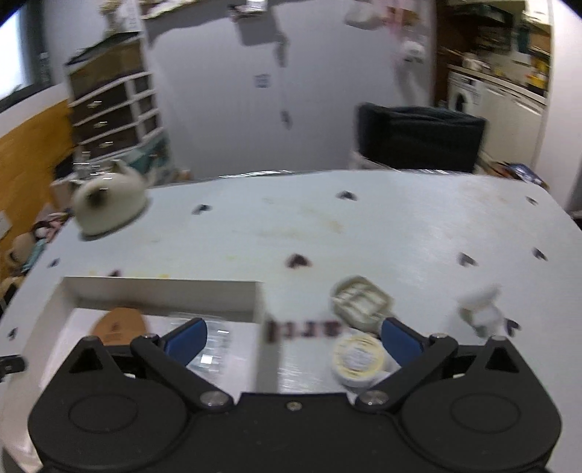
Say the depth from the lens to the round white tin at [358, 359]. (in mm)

221 millimetres

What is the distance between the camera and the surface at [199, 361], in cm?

24.4 centimetres

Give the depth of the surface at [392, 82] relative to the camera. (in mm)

888 millimetres

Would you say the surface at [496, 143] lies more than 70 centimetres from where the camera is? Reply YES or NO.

YES

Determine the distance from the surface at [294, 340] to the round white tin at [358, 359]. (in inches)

2.8 inches

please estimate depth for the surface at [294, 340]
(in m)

0.263 metres

